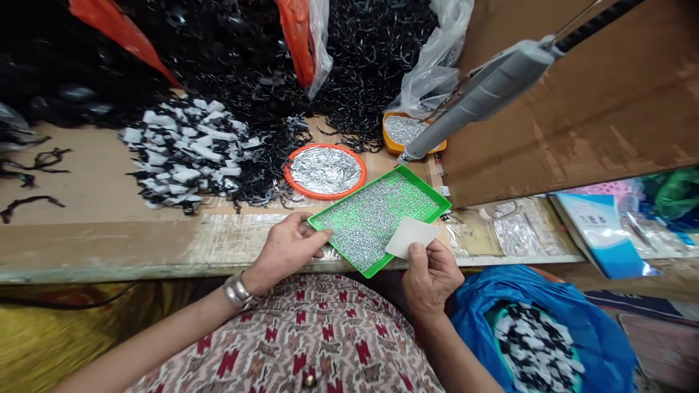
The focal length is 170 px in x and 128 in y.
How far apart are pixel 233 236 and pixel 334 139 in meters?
0.33

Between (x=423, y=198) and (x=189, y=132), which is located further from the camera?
(x=423, y=198)

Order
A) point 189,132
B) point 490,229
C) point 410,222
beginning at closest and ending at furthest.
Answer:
1. point 410,222
2. point 189,132
3. point 490,229

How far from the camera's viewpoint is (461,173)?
13.84 inches

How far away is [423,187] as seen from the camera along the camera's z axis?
1.209 feet

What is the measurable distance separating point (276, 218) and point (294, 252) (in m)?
0.12

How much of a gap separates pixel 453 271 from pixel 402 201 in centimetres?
17.1

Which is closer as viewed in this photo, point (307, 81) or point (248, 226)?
point (248, 226)

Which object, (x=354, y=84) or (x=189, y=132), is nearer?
(x=189, y=132)

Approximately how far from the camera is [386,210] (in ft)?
1.08

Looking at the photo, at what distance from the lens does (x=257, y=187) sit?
0.968 feet

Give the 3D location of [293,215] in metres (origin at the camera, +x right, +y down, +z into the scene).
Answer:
(-0.080, 0.043, 0.260)

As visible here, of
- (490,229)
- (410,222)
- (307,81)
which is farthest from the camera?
(490,229)

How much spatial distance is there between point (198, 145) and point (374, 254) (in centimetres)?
37.6

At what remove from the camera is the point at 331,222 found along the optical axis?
0.979 feet

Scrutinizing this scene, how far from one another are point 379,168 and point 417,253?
0.24 meters

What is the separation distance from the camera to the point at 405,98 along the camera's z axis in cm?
32.7

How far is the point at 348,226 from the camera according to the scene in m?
0.30

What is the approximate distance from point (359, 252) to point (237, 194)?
0.25m

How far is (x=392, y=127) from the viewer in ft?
1.24

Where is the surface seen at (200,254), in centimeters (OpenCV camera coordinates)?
(-21.9, 12.1, 25.6)

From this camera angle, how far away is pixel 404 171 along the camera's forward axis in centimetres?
37.0

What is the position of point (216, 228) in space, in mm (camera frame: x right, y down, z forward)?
(-209, 74, 275)
